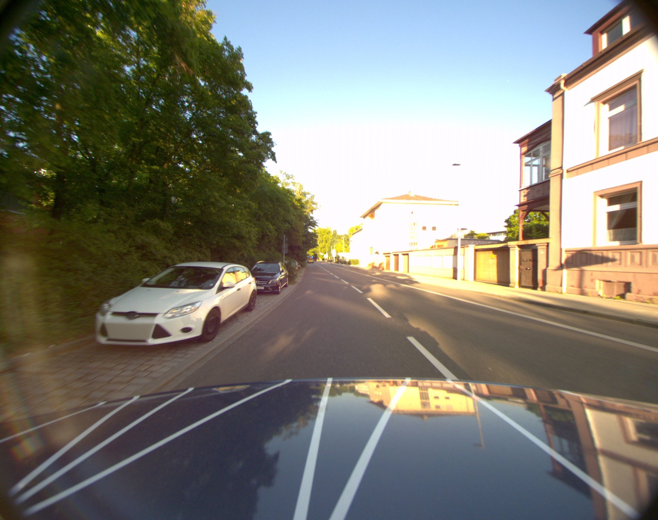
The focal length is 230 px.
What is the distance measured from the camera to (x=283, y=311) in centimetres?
785

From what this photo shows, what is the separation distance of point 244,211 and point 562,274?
567 inches

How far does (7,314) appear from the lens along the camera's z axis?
378 centimetres

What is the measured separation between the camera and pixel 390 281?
1822 centimetres

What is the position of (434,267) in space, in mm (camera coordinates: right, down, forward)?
(9482, 461, 21087)

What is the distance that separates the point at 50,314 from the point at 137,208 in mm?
5404

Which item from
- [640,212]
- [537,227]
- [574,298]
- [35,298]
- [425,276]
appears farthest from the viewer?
[537,227]

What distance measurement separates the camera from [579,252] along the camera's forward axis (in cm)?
965

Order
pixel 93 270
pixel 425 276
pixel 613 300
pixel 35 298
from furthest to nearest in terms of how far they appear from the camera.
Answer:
pixel 425 276 > pixel 613 300 > pixel 93 270 > pixel 35 298

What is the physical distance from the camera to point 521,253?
12.4 metres

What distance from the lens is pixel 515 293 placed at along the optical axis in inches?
452

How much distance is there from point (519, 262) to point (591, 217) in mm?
3820

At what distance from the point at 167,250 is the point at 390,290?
10142mm

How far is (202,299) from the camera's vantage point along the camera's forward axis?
176 inches

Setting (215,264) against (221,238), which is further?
(215,264)

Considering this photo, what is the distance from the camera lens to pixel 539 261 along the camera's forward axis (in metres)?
11.3

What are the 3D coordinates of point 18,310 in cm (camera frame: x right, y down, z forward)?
(-533, 81, 394)

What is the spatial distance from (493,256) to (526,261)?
103 inches

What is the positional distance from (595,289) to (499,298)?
3.40m

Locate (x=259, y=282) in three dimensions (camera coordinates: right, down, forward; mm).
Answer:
(-2989, 828, 9772)

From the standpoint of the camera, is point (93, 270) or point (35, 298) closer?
point (35, 298)

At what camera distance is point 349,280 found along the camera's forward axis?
17.7 meters
